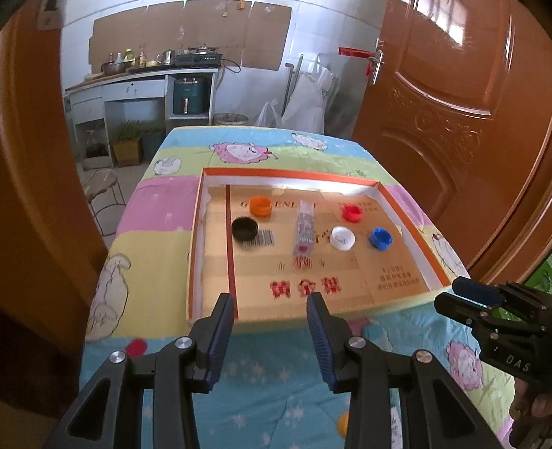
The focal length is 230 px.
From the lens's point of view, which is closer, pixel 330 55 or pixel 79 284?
pixel 79 284

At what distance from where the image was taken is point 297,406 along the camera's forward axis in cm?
13.8

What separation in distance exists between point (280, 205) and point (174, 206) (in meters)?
0.145

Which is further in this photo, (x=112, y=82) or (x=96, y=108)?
(x=96, y=108)

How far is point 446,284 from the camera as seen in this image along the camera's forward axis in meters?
0.227

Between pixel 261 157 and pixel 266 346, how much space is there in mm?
357

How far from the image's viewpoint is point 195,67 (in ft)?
3.853

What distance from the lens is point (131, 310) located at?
16.8 cm

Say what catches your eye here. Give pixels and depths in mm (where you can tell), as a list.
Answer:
- printed cotton-like cloth (155, 217): 263 mm
- varnished wooden door (461, 109)
- clear glossy plastic box (305, 228)
- shallow cardboard tray (196, 240)

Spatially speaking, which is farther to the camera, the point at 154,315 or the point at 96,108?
the point at 96,108

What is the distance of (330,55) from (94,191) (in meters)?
2.107

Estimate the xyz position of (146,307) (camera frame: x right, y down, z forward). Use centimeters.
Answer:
(-11.9, 7.4, 17.5)

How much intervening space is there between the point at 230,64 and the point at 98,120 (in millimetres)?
1163

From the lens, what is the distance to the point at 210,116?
59.18 inches

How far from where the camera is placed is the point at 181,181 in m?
0.332

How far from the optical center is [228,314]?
100 millimetres

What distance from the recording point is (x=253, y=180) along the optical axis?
33.8 cm

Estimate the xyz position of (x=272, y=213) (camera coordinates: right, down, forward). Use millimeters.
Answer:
(-5, -15, 304)
